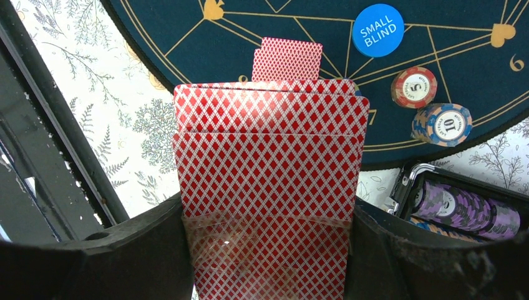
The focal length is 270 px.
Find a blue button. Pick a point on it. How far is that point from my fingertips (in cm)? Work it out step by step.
Where the fingertips would meet: at (265, 186), depth ~ 14.9 cm
Blue button: at (379, 22), depth ~ 26.6 cm
Ahead = object depth - fingertip depth = 26.6 - 14.9 = 11.7 cm
Right of the fingertips ~ 11.3 cm
Down from the fingertips ~ -14.8 cm
Straight-line distance = sqrt(ahead**2 + right**2 + down**2) = sqrt(11.7**2 + 11.3**2 + (-14.8)**2) = 22.0 cm
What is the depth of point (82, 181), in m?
0.325
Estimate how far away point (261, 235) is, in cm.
10.2
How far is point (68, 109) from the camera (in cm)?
30.9
